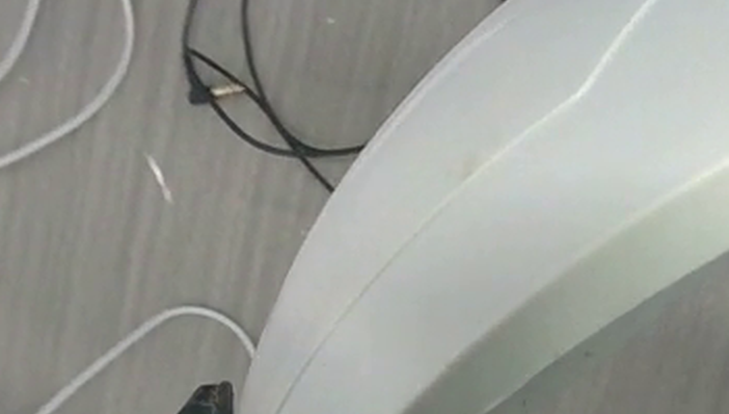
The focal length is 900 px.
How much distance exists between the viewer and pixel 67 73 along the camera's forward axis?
0.458m

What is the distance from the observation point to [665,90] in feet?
0.235

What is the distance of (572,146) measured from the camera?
2.88 inches

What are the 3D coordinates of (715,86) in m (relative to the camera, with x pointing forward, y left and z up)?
(0.069, -0.025, 0.009)

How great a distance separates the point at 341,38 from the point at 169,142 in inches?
3.94

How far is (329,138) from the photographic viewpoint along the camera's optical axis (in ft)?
1.372

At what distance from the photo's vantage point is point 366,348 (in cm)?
7.7

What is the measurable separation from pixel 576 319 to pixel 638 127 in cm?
1.5

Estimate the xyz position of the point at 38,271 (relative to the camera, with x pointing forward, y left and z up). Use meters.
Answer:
(0.469, 0.176, -0.034)

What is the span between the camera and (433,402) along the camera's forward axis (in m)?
0.071

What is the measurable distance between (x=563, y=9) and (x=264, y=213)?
348 millimetres

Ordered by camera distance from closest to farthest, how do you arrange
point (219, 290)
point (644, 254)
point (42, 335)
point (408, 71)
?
1. point (644, 254)
2. point (408, 71)
3. point (219, 290)
4. point (42, 335)

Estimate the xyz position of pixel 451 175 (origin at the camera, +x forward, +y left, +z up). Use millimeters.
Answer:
(81, -7, 3)

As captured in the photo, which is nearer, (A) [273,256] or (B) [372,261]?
(B) [372,261]

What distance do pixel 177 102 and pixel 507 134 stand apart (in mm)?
378

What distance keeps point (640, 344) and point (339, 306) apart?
32.4 centimetres

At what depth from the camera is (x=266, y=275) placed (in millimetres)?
430

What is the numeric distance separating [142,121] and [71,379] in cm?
14.4

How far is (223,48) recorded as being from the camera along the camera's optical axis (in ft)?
1.416

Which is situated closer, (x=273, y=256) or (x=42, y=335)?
(x=273, y=256)

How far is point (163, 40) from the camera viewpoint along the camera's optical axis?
1.446 ft

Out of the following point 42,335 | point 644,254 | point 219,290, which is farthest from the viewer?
point 42,335

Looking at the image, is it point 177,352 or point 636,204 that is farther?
point 177,352
